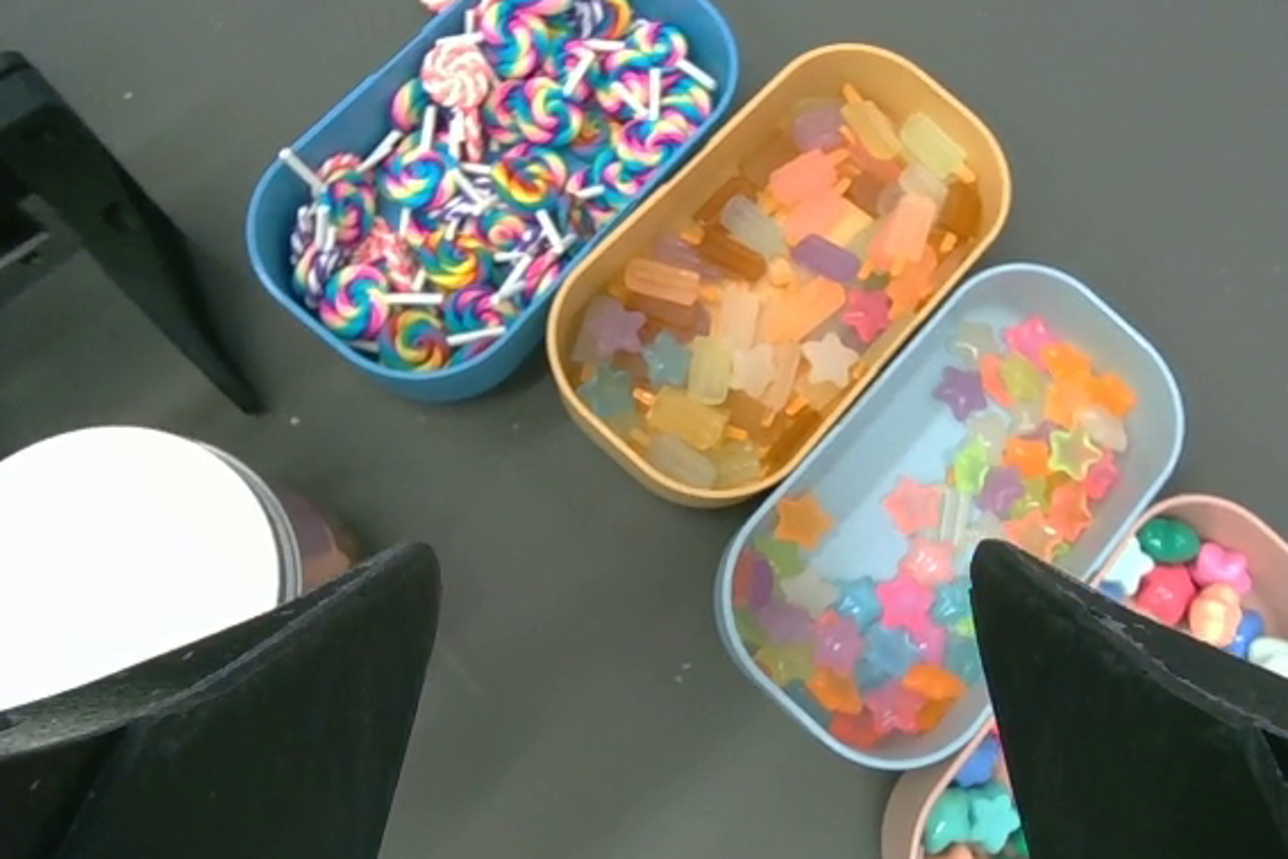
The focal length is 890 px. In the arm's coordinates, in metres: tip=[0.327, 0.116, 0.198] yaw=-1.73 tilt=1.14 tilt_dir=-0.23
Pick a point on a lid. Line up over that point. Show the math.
Lid: pixel (139, 546)
Going straight down, the gripper lands at: (637, 623)
Gap right in the image: about -0.128 m
Gap up in the image: about 0.012 m
Image right, in the arm's axes = (cos(yaw), sin(yaw)) = (cos(-1.73), sin(-1.73)) = (-0.159, -0.987)
Image up, in the arm's axes = (-sin(yaw), cos(yaw)) = (0.987, -0.159)
Move = gap right * image right + gap up * image up = -0.128 * (-0.159, -0.987) + 0.012 * (0.987, -0.159) = (0.032, 0.124) m
Goal = tip + move = (0.327, 0.116) + (0.032, 0.124) = (0.359, 0.240) m
Length of the move = sqrt(0.032^2 + 0.124^2) = 0.128 m
Lined up before moving (within 0.02 m)? 0.128 >= 0.02, so no
